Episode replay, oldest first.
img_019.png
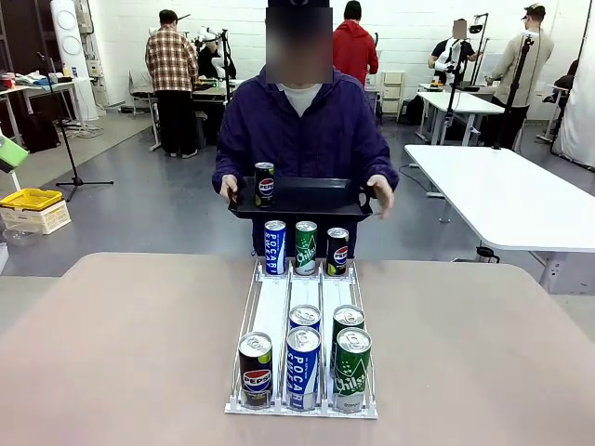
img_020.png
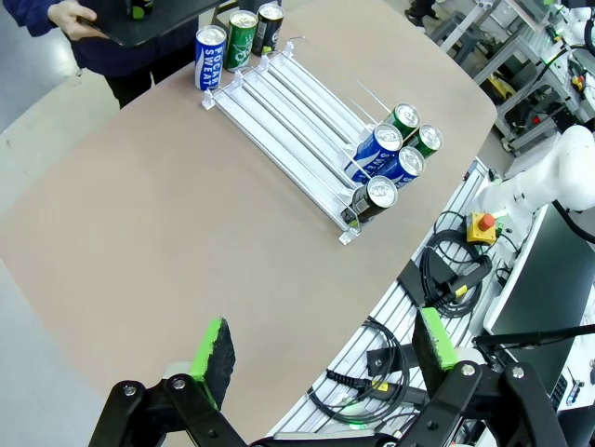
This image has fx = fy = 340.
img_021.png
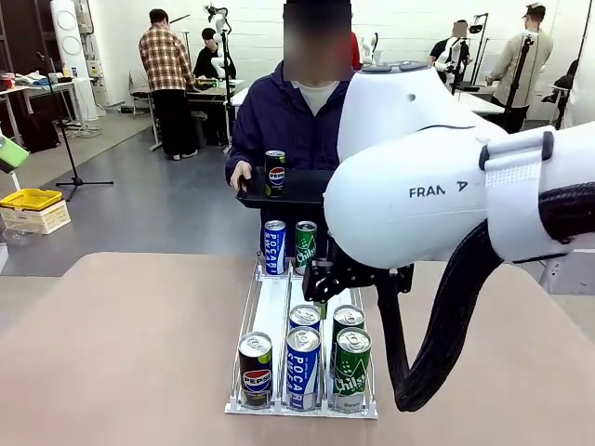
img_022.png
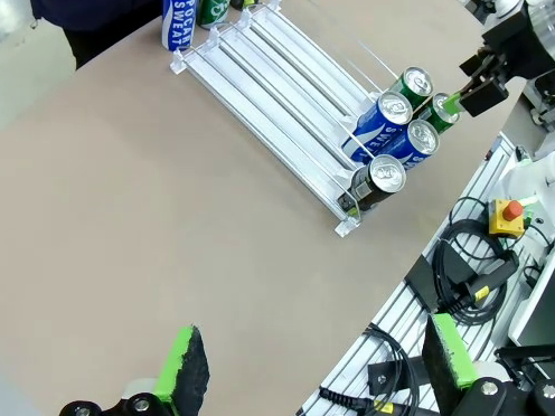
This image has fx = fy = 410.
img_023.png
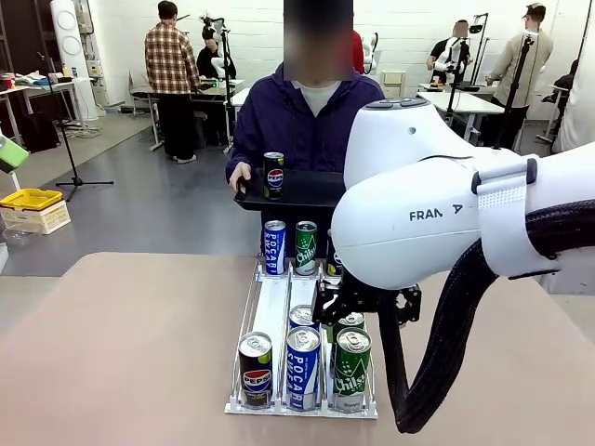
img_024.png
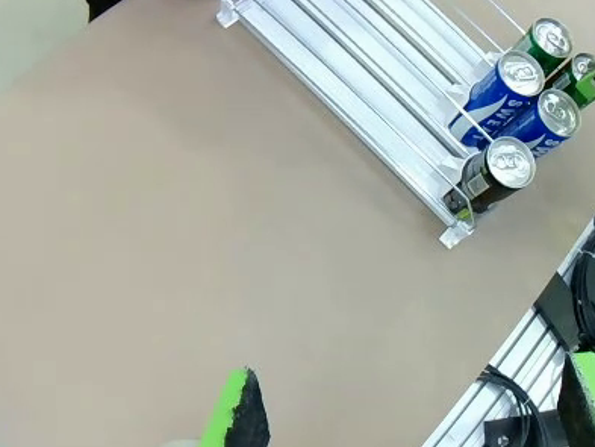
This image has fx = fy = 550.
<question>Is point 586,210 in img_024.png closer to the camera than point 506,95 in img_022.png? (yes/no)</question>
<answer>No.</answer>
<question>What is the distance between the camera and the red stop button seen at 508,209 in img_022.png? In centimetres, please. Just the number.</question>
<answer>77.7</answer>
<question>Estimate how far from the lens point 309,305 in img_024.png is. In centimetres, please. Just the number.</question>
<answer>54.5</answer>
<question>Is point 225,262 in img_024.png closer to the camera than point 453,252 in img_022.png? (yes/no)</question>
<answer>Yes.</answer>
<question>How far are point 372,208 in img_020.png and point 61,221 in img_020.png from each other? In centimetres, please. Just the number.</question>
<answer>51.8</answer>
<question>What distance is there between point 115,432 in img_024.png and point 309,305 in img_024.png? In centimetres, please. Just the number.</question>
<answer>23.2</answer>
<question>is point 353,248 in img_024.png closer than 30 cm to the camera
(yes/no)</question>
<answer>No.</answer>
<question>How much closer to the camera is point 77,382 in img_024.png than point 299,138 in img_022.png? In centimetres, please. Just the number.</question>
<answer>12.5</answer>
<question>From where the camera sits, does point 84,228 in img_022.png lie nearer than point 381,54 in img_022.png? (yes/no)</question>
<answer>Yes.</answer>
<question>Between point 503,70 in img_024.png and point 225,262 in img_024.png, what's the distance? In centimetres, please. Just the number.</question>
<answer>33.2</answer>
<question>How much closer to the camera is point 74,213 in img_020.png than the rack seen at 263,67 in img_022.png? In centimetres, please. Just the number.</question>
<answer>15.8</answer>
